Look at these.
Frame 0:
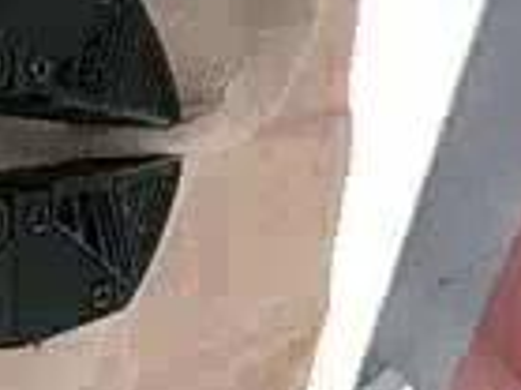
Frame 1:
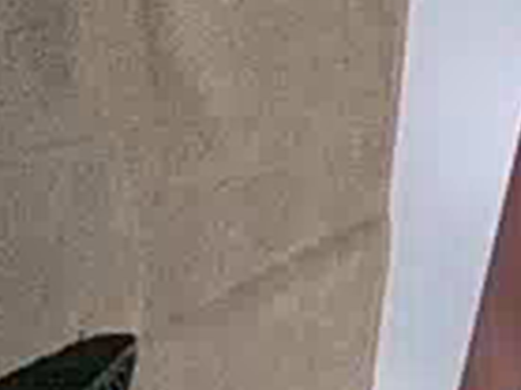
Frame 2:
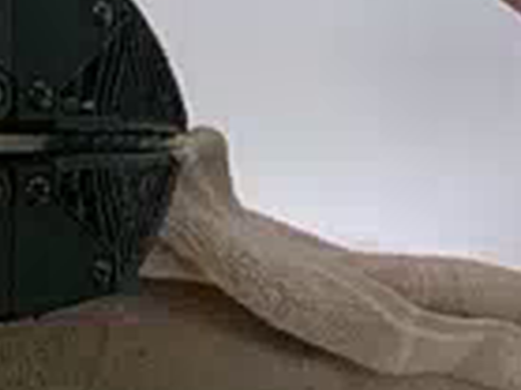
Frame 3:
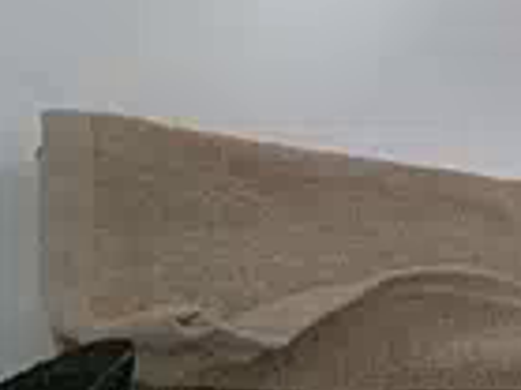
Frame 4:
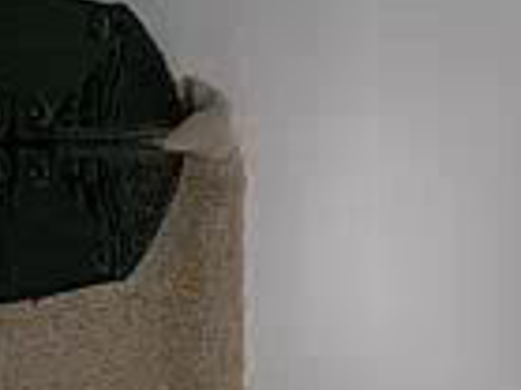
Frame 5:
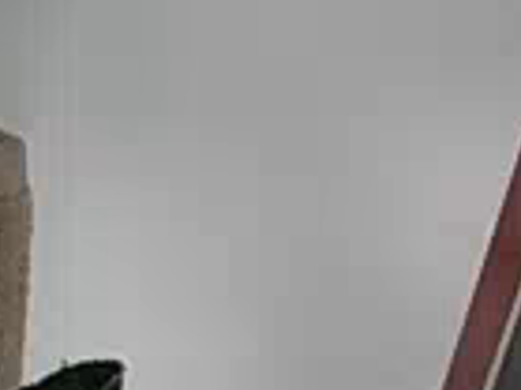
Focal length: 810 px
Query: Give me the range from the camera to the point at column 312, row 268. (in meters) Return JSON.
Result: {"result_m": 0.42}
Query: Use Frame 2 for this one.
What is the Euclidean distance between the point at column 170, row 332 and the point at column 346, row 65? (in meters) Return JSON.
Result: {"result_m": 0.22}
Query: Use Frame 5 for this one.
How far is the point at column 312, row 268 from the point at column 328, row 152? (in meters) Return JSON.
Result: {"result_m": 0.07}
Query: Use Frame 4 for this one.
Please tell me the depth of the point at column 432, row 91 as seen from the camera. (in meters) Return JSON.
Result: {"result_m": 0.26}
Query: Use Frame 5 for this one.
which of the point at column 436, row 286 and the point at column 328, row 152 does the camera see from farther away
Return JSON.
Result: {"result": "point at column 436, row 286"}
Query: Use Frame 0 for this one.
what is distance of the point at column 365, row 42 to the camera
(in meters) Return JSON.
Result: {"result_m": 0.48}
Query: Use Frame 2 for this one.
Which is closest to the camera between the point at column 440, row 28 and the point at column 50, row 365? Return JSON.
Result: {"result": "point at column 50, row 365"}
